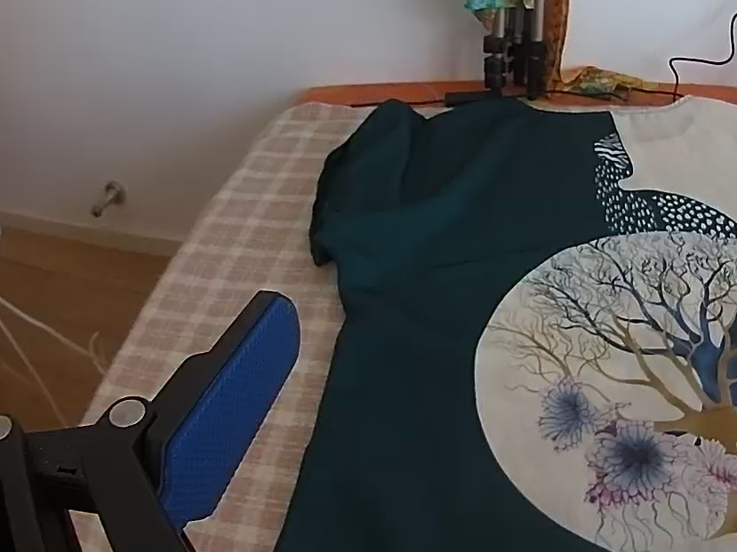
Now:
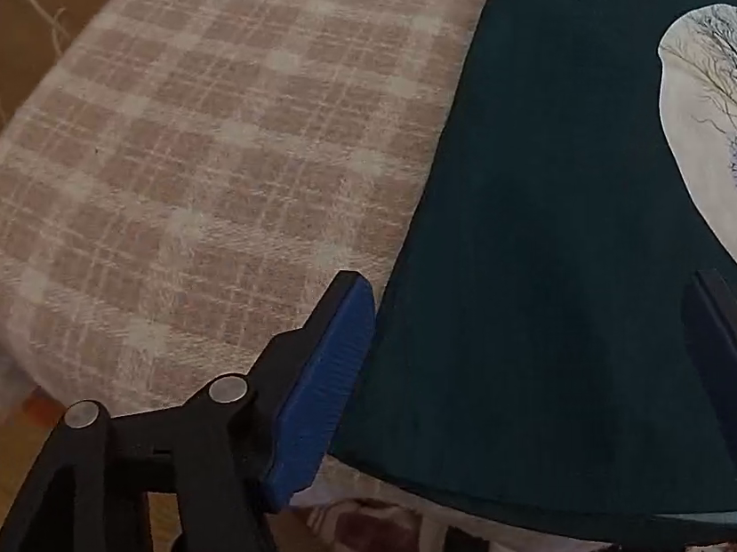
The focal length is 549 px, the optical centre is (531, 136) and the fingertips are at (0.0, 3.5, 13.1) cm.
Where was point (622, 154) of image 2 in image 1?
[440, 440]
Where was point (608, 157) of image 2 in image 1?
[426, 443]
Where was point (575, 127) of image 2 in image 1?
[401, 425]
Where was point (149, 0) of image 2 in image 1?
[130, 371]
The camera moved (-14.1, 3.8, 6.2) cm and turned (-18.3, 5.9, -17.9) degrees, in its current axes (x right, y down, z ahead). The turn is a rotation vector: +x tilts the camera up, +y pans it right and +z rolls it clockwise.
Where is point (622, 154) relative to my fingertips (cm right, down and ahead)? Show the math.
Same point in image 1: (440, 440)
Lens distortion: too large to triangulate
Depth by eye ≈ 20.7 cm
Right of the camera = (x - centre x) * depth / focal length = (622 - 531) * 20.7 / 549 = 3.4 cm
Down from the camera = (y - centre y) * depth / focal length = (154 - 136) * 20.7 / 549 = 0.7 cm
From the fingertips = (right, down, depth) - fingertips = (3.4, 0.7, 20.7) - (0.0, 3.5, 13.1) = (3.4, -2.8, 7.6) cm
If I closed now, would that point be between the fingertips? no
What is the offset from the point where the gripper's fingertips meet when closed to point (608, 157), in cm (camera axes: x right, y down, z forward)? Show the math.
Same point in image 1: (426, 443)
Lens distortion: too large to triangulate
Depth by eye ≈ 20.3 cm
Right of the camera = (x - centre x) * depth / focal length = (608 - 531) * 20.3 / 549 = 2.8 cm
Down from the camera = (y - centre y) * depth / focal length = (157 - 136) * 20.3 / 549 = 0.8 cm
From the fingertips = (right, down, depth) - fingertips = (2.8, 0.8, 20.3) - (0.0, 3.5, 13.1) = (2.8, -2.7, 7.2) cm
If I closed now, would that point be between the fingertips? no
